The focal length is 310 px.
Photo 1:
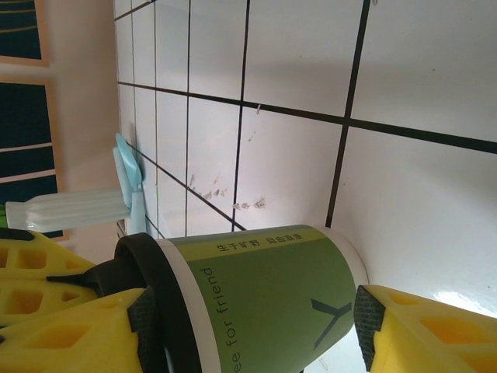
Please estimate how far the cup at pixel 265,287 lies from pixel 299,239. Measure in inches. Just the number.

1.6

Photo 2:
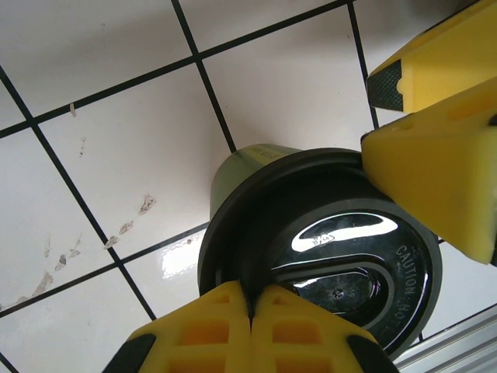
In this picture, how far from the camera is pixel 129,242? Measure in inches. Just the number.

8.0

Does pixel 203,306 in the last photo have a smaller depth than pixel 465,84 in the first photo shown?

Yes

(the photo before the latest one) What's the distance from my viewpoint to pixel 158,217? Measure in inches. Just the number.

17.6

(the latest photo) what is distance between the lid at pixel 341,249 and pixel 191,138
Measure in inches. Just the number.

5.0

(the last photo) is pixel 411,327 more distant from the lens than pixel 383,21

No

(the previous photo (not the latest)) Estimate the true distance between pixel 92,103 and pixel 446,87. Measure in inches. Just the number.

24.7

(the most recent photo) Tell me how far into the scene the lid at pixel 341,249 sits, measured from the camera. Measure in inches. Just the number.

3.7

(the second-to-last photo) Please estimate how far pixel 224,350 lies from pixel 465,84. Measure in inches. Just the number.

5.0

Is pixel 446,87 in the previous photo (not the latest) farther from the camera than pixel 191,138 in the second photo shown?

No

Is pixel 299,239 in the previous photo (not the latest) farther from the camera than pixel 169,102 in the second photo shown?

No

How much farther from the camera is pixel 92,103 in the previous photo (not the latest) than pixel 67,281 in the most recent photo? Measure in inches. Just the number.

15.6

